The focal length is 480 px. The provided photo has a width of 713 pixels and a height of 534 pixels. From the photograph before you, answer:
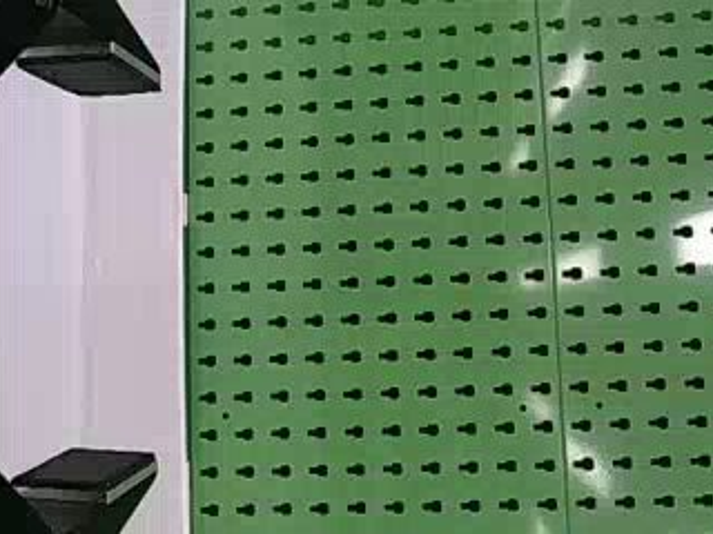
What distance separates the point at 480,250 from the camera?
2.068ft

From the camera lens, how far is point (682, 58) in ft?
2.026

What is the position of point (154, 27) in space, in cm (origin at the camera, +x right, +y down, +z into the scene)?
(-24.7, -29.6, 61.1)

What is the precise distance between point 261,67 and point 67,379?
467 mm

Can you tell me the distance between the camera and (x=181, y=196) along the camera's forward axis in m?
0.668

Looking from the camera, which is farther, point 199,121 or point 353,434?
point 199,121

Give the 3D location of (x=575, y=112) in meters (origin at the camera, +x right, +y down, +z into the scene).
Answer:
(0.297, -0.210, 0.629)

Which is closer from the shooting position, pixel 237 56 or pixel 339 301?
pixel 339 301

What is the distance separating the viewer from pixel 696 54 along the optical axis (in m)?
0.616

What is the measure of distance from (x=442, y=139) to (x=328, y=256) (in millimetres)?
222

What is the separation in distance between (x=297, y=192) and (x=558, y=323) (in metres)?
0.390

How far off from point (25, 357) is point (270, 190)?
353 millimetres

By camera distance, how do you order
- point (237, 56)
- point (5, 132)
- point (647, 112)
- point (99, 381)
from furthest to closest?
point (237, 56) > point (647, 112) > point (99, 381) > point (5, 132)

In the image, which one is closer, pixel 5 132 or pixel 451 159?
pixel 5 132

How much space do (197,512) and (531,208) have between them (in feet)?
1.978

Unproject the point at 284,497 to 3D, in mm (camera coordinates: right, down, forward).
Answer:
(-94, 304, 637)

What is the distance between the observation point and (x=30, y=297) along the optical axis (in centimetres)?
41.4

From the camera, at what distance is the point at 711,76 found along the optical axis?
61.1 centimetres

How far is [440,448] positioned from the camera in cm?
61.7

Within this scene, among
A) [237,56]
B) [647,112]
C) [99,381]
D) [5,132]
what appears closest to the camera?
[5,132]

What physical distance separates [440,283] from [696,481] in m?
0.411

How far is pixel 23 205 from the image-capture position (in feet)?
1.347

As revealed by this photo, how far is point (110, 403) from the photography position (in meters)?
0.505
